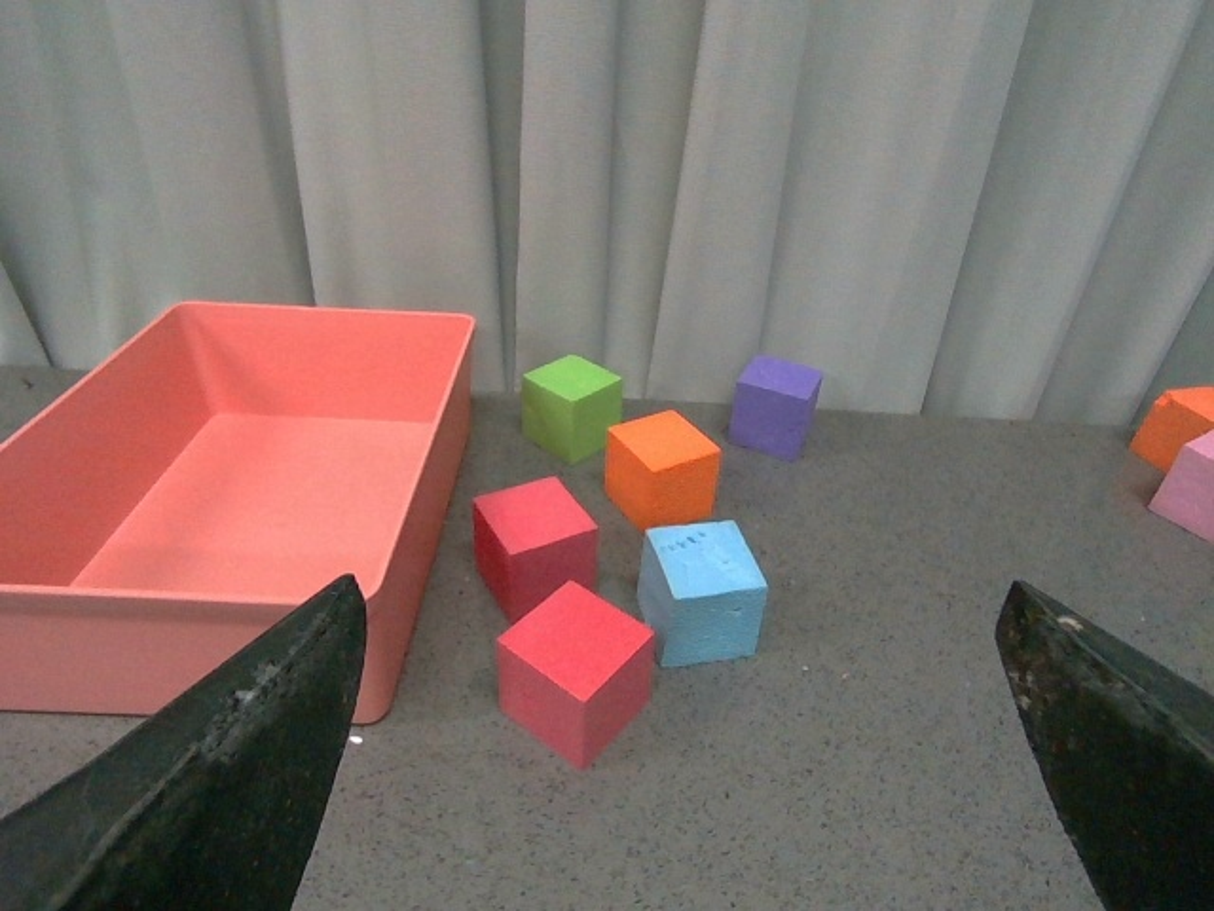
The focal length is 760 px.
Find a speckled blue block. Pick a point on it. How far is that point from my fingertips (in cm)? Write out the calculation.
Where the fingertips would meet: pixel (682, 604), depth ≈ 10.2 cm
Speckled blue block: pixel (702, 593), depth ≈ 42.1 cm
Forward = object depth - fingertip depth = 42.1 - 10.2 = 31.9 cm
Right of the fingertips ≈ 4.3 cm
Down from the fingertips ≈ 5.2 cm
Distance = sqrt(forward^2 + right^2 + down^2) = sqrt(31.9^2 + 4.3^2 + 5.2^2) = 32.6 cm
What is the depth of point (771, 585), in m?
0.516
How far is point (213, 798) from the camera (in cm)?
6.7
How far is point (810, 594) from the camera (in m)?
0.511
